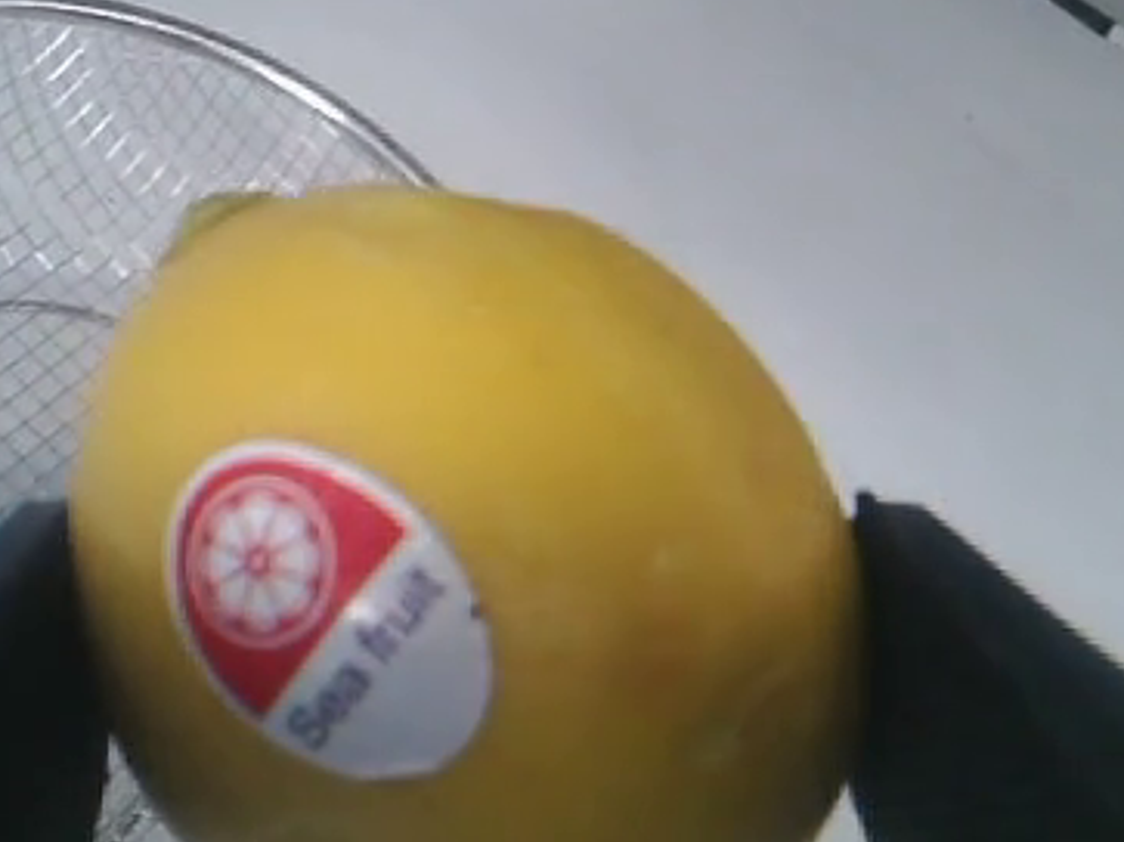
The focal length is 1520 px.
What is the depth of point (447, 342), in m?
0.097
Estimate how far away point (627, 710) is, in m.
0.093
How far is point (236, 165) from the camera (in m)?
0.371
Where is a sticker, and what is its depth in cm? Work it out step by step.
Position in the image: (320, 598)
Opposite edges: (184, 495), (476, 729)
Apparent span = sqrt((476 - 184)^2 + (729 - 495)^2) = 374 px
Actual span ≈ 2.3 cm
Distance = focal length * actual span / apparent span = 1520 * 2.3 / 374 = 9.3 cm
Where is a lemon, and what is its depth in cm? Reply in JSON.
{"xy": [466, 549], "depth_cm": 9.2}
